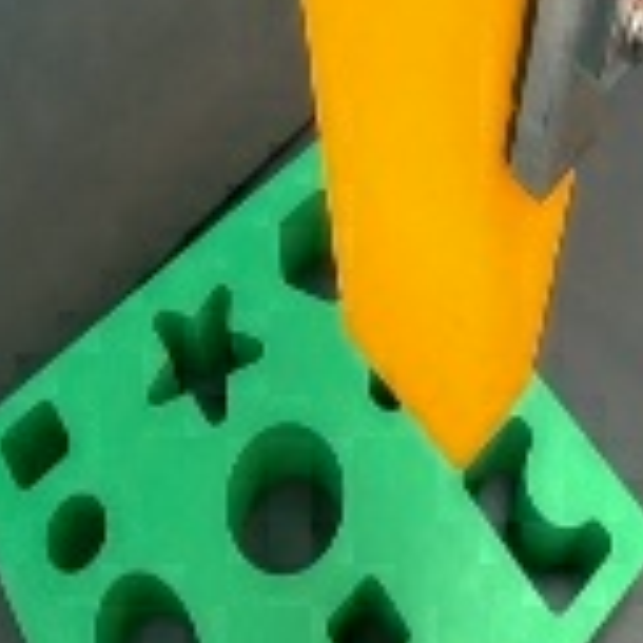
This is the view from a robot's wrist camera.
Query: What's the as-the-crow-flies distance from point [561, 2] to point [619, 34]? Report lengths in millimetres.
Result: ~9 millimetres
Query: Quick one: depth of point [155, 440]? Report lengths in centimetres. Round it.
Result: ~39 centimetres
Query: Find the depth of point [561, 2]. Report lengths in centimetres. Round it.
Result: ~11 centimetres
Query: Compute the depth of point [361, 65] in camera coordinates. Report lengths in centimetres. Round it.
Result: ~16 centimetres
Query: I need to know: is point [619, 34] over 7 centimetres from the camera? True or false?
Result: true
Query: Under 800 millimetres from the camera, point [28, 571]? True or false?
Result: true
